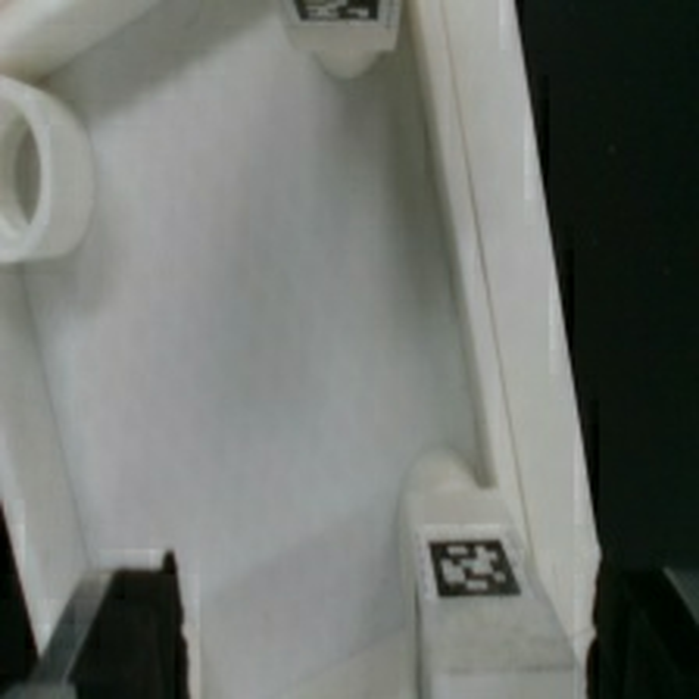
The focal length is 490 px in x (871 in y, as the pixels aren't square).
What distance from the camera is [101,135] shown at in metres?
0.179

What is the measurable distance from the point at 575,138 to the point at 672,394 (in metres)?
0.066

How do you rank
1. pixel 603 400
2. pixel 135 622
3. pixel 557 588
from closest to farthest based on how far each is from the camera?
pixel 135 622
pixel 557 588
pixel 603 400

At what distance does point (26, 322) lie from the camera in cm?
18.3

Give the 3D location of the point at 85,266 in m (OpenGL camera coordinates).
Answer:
(-0.100, 0.016, -0.183)

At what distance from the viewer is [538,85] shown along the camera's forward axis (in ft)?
0.579

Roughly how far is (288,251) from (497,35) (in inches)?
3.23

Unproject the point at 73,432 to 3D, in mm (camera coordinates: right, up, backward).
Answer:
(-107, -19, -189)

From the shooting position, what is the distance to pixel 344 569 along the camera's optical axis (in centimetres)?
19.4

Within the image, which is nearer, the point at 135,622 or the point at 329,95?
the point at 135,622

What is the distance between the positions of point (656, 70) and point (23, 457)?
23.5 centimetres

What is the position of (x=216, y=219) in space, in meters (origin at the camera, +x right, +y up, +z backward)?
(-0.051, 0.026, -0.181)

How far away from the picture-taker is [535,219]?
15.4 centimetres

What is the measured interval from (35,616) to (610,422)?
0.210 metres

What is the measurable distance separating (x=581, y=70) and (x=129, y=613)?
6.76 inches

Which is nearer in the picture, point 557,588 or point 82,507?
point 557,588

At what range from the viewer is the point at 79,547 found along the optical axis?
190 mm

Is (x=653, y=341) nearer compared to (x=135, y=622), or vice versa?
(x=135, y=622)

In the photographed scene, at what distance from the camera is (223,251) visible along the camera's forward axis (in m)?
0.182

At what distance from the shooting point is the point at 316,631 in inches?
7.71

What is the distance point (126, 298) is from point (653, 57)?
0.197 meters

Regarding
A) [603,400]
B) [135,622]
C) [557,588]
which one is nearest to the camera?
[135,622]

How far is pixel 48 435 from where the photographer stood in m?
0.184
